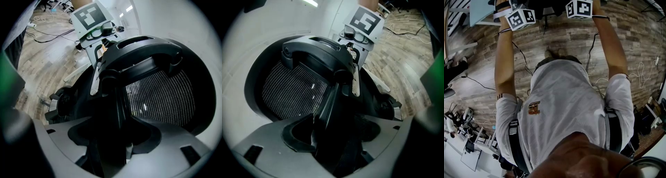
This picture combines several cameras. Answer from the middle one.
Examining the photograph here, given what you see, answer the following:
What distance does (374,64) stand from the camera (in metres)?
1.558

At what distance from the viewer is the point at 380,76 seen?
119.3 centimetres

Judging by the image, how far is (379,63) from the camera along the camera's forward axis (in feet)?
4.289

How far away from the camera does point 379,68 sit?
1.273 m

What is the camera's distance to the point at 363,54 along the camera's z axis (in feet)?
0.422
